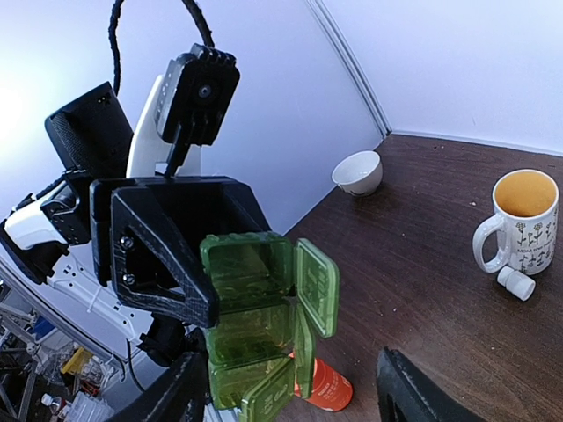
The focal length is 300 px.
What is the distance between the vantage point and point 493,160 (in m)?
0.495

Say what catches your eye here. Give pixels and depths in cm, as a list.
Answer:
- flowered mug (521,219): 25.9 cm

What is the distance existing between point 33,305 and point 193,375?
73.7cm

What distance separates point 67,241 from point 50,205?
43 millimetres

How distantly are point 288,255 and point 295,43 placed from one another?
0.701 m

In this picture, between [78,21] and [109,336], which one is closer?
[78,21]

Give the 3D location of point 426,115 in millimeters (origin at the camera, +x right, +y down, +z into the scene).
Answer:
(355, -236, 675)

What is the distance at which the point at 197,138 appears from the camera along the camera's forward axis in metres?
0.160

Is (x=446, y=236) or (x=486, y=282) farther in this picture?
(x=446, y=236)

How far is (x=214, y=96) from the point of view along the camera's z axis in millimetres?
149

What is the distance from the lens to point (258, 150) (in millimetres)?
708

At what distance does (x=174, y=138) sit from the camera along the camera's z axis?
0.151m

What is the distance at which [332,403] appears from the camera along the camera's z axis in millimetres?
317

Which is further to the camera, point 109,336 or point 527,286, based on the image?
point 109,336

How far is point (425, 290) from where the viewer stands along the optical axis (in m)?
0.402

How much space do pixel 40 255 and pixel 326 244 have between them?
1.754 ft

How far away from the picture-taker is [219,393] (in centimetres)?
11.8

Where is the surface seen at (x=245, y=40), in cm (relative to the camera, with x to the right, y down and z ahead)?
(-9.4, -39.7, 62.2)
